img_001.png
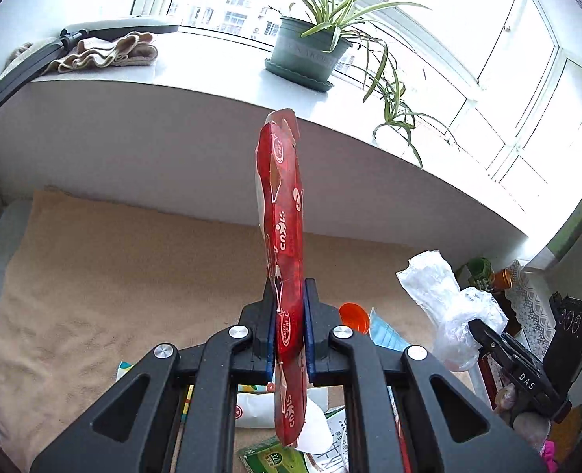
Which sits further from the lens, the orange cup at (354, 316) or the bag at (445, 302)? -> orange cup
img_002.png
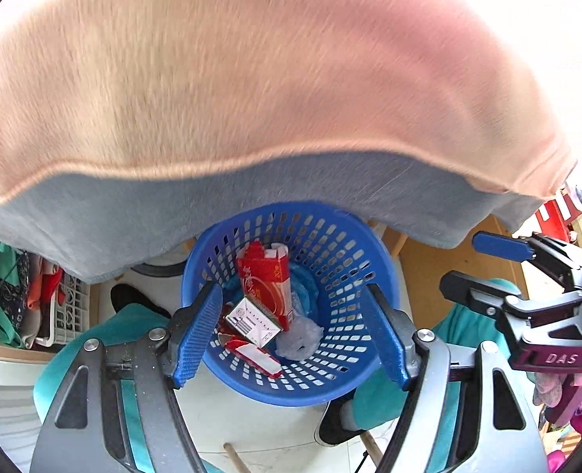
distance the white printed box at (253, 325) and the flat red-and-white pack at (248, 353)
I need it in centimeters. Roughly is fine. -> 4
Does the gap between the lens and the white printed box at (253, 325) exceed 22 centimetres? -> Yes
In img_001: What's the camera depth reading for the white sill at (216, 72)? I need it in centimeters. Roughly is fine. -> 24
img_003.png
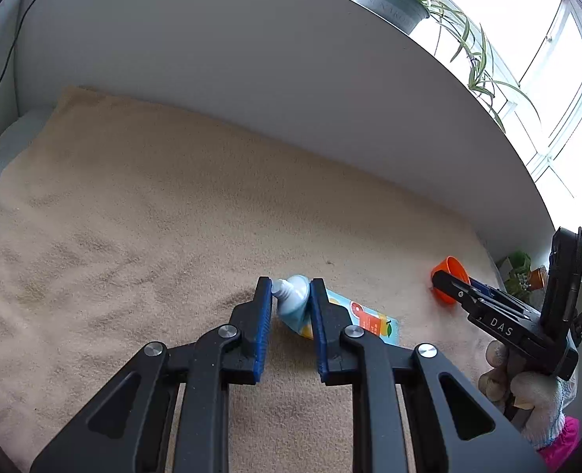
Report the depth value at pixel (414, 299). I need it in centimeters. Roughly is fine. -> 18
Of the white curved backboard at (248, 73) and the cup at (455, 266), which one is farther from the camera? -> cup
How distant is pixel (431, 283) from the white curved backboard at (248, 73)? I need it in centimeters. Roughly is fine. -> 26
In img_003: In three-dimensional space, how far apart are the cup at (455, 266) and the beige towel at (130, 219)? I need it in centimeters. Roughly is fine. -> 28
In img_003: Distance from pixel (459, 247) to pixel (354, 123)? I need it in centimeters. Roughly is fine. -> 23
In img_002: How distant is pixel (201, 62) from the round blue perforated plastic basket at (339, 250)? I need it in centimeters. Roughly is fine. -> 30
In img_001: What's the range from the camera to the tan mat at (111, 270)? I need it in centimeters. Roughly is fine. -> 20
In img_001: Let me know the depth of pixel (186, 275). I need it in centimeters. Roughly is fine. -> 24
